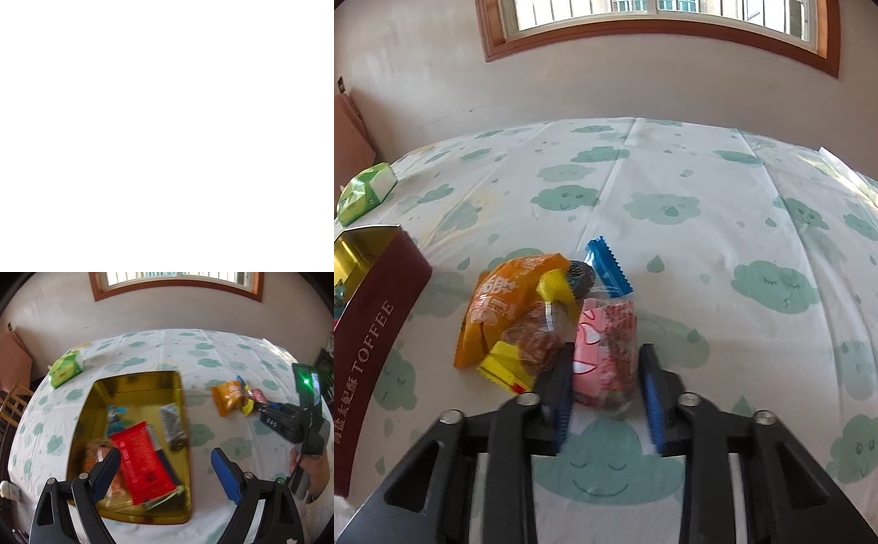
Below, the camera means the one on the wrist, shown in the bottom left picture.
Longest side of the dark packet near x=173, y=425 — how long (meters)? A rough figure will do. That's around 0.07 meters.
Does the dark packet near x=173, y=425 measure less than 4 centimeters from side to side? yes
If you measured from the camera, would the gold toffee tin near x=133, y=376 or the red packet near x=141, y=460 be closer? The red packet is in front.
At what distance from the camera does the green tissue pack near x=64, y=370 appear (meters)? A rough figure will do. Maybe 0.30 meters.
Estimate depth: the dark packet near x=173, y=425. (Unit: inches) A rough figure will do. Roughly 7 inches.
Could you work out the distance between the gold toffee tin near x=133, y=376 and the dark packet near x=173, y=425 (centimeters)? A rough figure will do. Approximately 12 centimeters.
